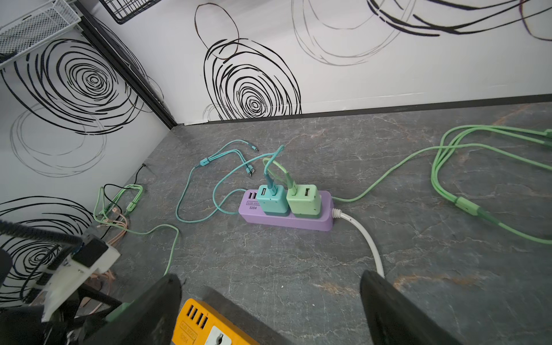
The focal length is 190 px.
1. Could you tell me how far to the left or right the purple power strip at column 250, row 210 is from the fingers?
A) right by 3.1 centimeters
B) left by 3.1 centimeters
B
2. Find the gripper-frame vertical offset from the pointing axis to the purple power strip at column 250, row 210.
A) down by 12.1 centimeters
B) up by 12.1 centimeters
A
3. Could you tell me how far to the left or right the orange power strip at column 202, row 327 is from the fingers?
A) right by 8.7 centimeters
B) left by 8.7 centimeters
B
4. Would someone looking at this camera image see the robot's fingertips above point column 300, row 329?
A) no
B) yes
B
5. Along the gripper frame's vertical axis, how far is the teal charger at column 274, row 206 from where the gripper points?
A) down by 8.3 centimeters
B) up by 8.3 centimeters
A
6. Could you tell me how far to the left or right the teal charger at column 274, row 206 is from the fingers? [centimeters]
Right by 1.0 centimeters.
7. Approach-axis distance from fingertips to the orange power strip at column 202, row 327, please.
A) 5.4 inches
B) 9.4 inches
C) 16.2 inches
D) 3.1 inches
D
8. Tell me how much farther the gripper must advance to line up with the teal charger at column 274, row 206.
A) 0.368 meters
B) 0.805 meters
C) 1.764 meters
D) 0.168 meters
D
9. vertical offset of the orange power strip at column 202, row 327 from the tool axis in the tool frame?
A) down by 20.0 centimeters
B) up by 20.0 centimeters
A
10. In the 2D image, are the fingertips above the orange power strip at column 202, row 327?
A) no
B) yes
B
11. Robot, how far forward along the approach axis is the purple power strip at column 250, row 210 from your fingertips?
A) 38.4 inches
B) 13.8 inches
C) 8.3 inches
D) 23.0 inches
C
